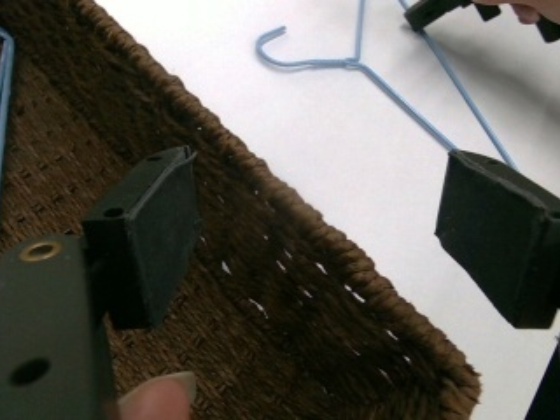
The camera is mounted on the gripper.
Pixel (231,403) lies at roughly 20 centimetres from the camera.
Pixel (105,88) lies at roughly 21 centimetres from the camera.
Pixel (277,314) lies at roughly 20 centimetres from the camera.
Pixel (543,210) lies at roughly 8 centimetres from the camera.
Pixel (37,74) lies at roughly 29 centimetres from the camera.
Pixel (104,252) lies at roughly 8 centimetres from the camera.
